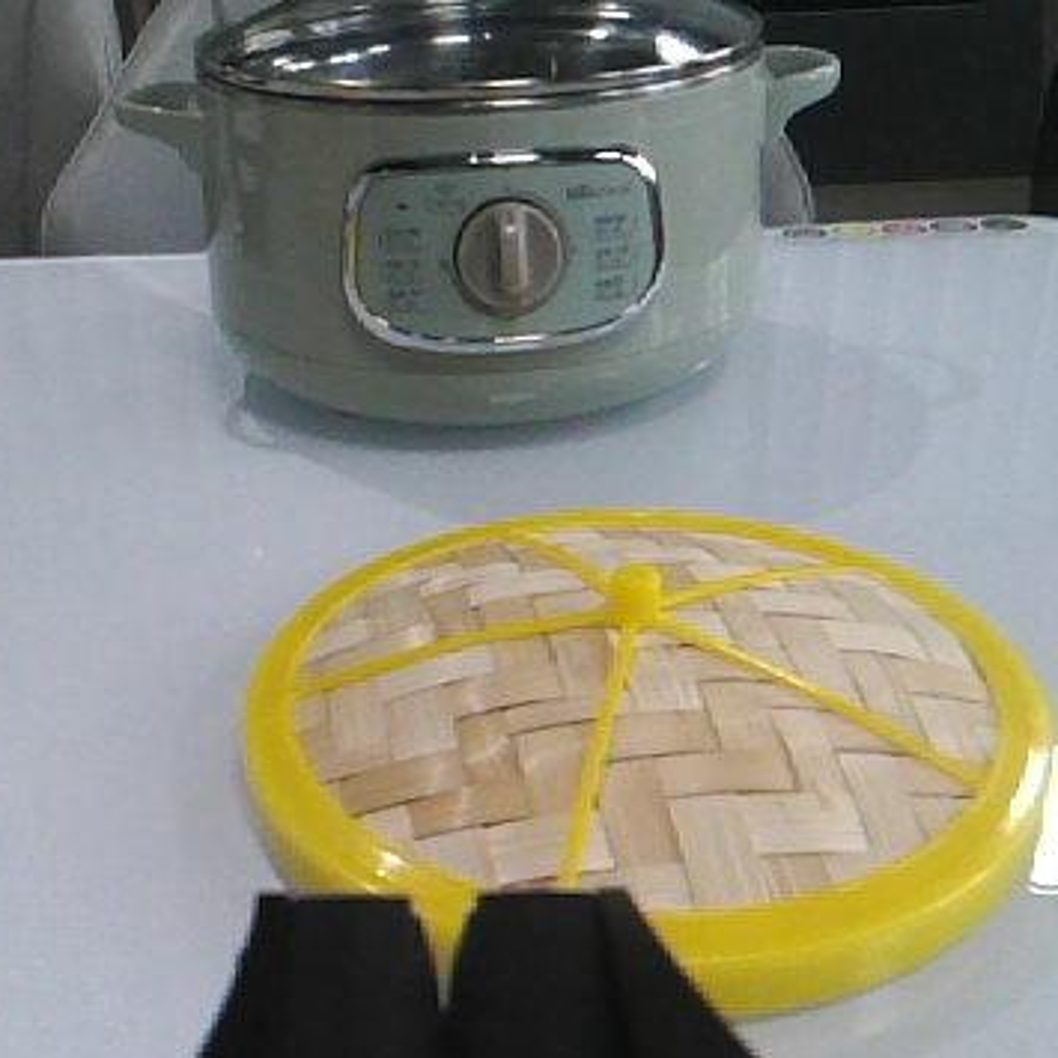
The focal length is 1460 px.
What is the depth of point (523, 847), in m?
0.35
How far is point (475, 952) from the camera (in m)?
0.10
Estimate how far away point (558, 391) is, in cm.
58.3
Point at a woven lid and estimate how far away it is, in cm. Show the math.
Location: (740, 722)
Edges: (264, 664), (1036, 831)
Size in the image = √((1036 - 264)² + (831 - 664)²) = 790 px
Actual size ≈ 21.1 cm
Depth = focal length · actual size / size in the image = 1460 · 21.1 / 790 = 39.0 cm
